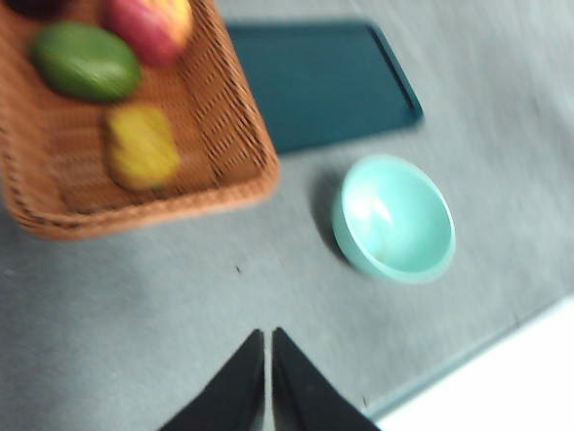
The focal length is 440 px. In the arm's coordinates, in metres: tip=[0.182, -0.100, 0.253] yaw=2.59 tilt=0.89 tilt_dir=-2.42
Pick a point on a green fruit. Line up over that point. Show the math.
Green fruit: pixel (84, 63)
Where the gripper would land: (162, 418)
Gap right in the picture ≈ -0.093 m
Gap up in the picture ≈ 0.239 m
Picture right, in the arm's axes = (cos(yaw), sin(yaw)) = (cos(2.59), sin(2.59)) = (-0.852, 0.524)
Picture up, in the arm's axes = (-sin(yaw), cos(yaw)) = (-0.524, -0.852)
Move = gap right × picture right + gap up × picture up = -0.093 × (-0.852, 0.524) + 0.239 × (-0.524, -0.852) = (-0.046, -0.252) m
Goal = tip + move = (0.182, -0.100) + (-0.046, -0.252) = (0.136, -0.352) m
Distance to move = √((-0.046)² + (-0.252)²) = 0.256 m
Lined up to begin with (within 0.02 m)? 0.256 ≥ 0.02, so no
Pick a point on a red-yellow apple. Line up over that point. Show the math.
Red-yellow apple: pixel (156, 26)
Where the gripper would land: (162, 418)
Gap right in the picture ≈ -0.046 m
Gap up in the picture ≈ 0.286 m
Picture right, in the arm's axes = (cos(yaw), sin(yaw)) = (cos(2.59), sin(2.59)) = (-0.852, 0.524)
Picture up, in the arm's axes = (-sin(yaw), cos(yaw)) = (-0.524, -0.852)
Move = gap right × picture right + gap up × picture up = -0.046 × (-0.852, 0.524) + 0.286 × (-0.524, -0.852) = (-0.111, -0.268) m
Goal = tip + move = (0.182, -0.100) + (-0.111, -0.268) = (0.071, -0.368) m
Distance to move = √((-0.111)² + (-0.268)²) = 0.290 m
Lined up to begin with (within 0.02 m)? 0.290 ≥ 0.02, so no
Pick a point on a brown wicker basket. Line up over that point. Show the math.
Brown wicker basket: pixel (61, 194)
Where the gripper would land: (162, 418)
Gap right in the picture ≈ -0.096 m
Gap up in the picture ≈ 0.154 m
Picture right, in the arm's axes = (cos(yaw), sin(yaw)) = (cos(2.59), sin(2.59)) = (-0.852, 0.524)
Picture up, in the arm's axes = (-sin(yaw), cos(yaw)) = (-0.524, -0.852)
Move = gap right × picture right + gap up × picture up = -0.096 × (-0.852, 0.524) + 0.154 × (-0.524, -0.852) = (0.001, -0.182) m
Goal = tip + move = (0.182, -0.100) + (0.001, -0.182) = (0.183, -0.282) m
Distance to move = √(0.001² + (-0.182)²) = 0.182 m
Lined up to begin with (within 0.02 m)? 0.182 ≥ 0.02, so no
